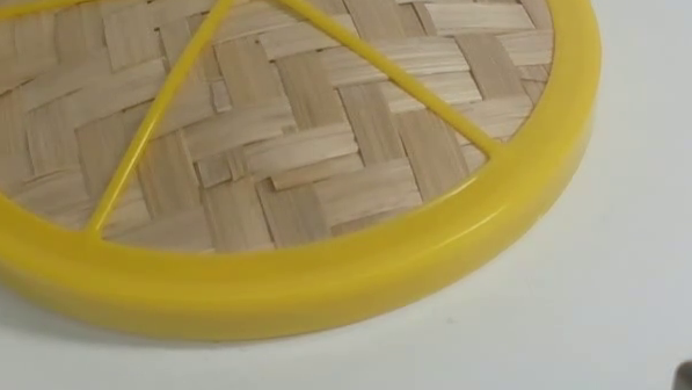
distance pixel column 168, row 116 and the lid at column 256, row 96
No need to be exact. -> 1 in
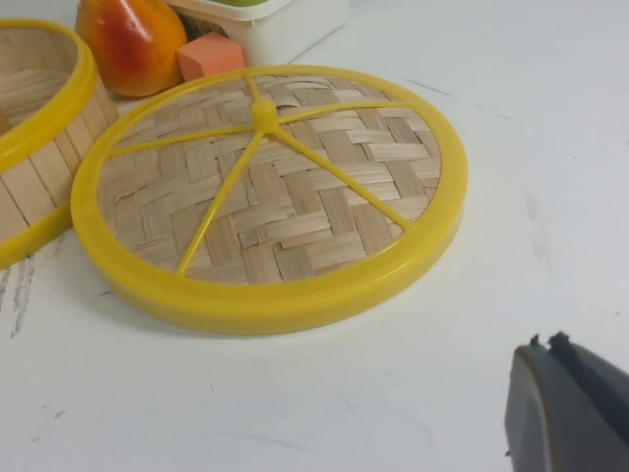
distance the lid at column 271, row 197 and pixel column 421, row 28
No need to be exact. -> 10 in
